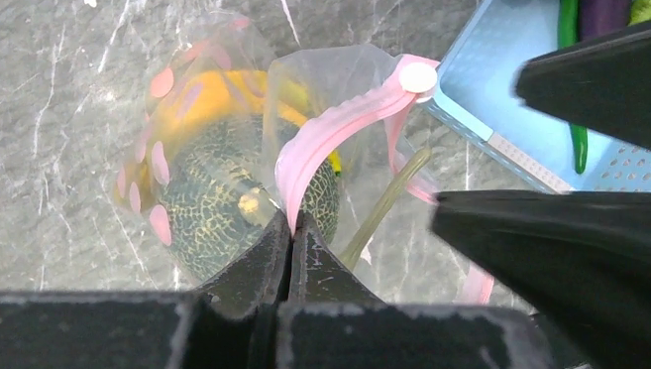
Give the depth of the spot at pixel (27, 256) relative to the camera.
Approximately 406 mm.
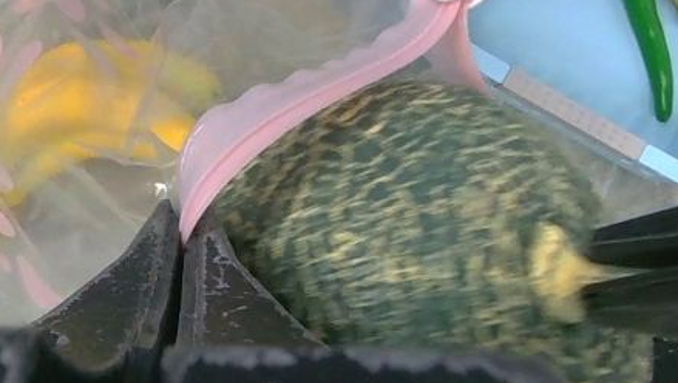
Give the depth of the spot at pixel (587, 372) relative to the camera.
Approximately 147 mm.
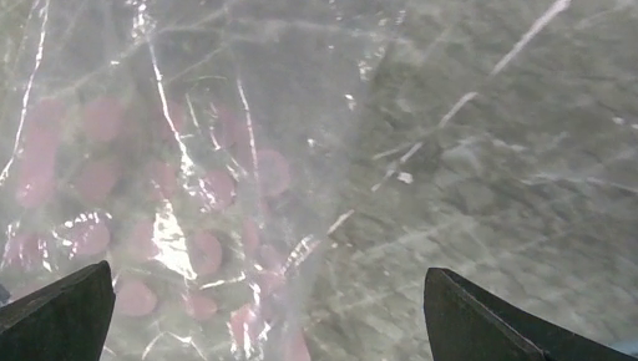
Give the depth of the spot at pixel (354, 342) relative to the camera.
Approximately 345 mm.
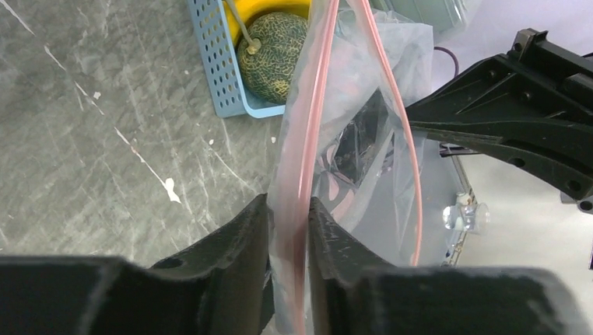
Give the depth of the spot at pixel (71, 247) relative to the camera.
Approximately 341 mm.
